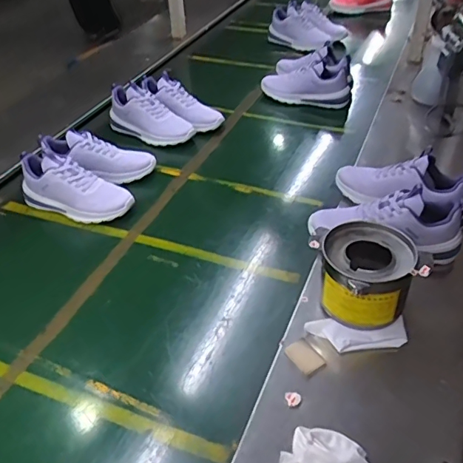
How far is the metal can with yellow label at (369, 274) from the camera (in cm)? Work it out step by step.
Edges: (367, 221), (367, 329)
Actual span across the view ≈ 17.7 cm
Apparent span = 329 - 221 = 108 px
Focal length ≈ 490 px
Depth = focal length · actual span / apparent span = 490 · 17.7 / 108 = 80.3 cm
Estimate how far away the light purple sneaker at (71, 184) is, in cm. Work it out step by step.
Edges: (21, 165), (135, 201)
Actual span across the view ≈ 25.6 cm
Apparent span = √((135 - 21)² + (201 - 165)²) = 120 px
Depth = focal length · actual span / apparent span = 490 · 25.6 / 120 = 104.5 cm
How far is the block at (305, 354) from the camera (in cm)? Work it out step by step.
Edges: (291, 343), (317, 370)
Actual span across the view ≈ 5.7 cm
Apparent span = √((317 - 291)² + (370 - 343)²) = 37 px
Depth = focal length · actual span / apparent span = 490 · 5.7 / 37 = 75.5 cm
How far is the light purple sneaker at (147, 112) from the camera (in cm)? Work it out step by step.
Edges: (111, 99), (195, 133)
Actual span across the view ≈ 24.6 cm
Apparent span = √((195 - 111)² + (133 - 99)²) = 91 px
Depth = focal length · actual span / apparent span = 490 · 24.6 / 91 = 132.5 cm
